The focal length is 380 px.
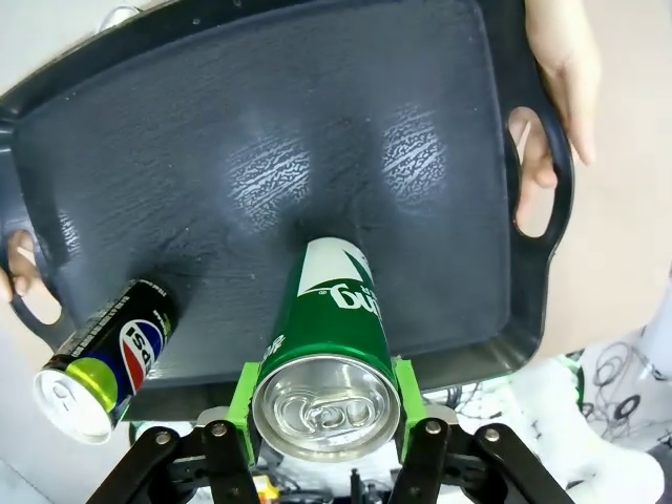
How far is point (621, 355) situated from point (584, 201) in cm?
191.8

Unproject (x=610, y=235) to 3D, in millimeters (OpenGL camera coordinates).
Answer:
(388, 37, -444)

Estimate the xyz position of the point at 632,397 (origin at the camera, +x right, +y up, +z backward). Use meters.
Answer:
(1.948, -0.894, -1.859)

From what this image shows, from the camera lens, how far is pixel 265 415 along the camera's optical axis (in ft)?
0.375

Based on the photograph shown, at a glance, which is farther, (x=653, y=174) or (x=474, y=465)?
(x=653, y=174)

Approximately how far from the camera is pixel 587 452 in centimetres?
48.5

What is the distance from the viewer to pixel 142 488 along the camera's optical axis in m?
0.076

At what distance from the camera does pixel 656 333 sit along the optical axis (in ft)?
5.011

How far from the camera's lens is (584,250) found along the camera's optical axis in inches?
17.84

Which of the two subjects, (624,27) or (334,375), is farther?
(624,27)

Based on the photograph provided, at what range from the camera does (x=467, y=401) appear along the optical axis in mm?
754

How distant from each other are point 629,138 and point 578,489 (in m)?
0.531

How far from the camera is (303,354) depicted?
115 millimetres

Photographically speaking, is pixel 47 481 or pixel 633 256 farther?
pixel 47 481

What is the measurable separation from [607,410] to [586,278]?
2189mm

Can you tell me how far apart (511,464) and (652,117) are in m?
0.544

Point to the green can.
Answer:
[329,347]

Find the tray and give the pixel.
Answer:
(263,117)

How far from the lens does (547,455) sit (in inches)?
21.31
